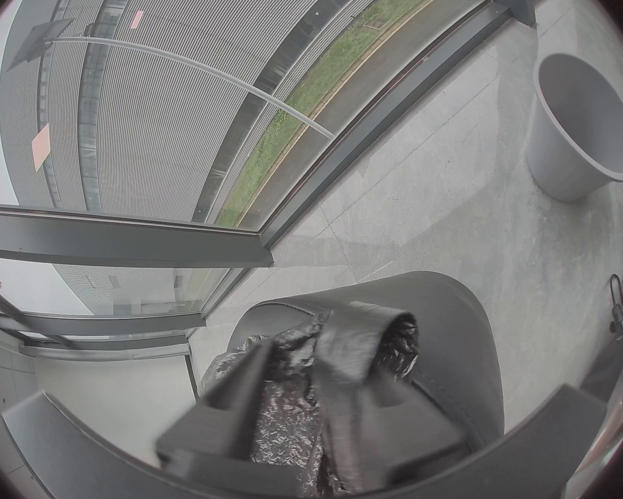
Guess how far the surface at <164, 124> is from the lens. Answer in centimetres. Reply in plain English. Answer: The surface at <164, 124> appears at a camera distance of 31.1 cm.
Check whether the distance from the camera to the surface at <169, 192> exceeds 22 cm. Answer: yes
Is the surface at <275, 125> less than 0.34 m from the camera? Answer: no
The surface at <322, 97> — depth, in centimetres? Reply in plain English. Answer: The surface at <322, 97> has a depth from the camera of 41.9 cm.
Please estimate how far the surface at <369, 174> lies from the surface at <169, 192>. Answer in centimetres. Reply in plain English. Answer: The real-world distance between the surface at <369, 174> and the surface at <169, 192> is approximately 62.0 cm.
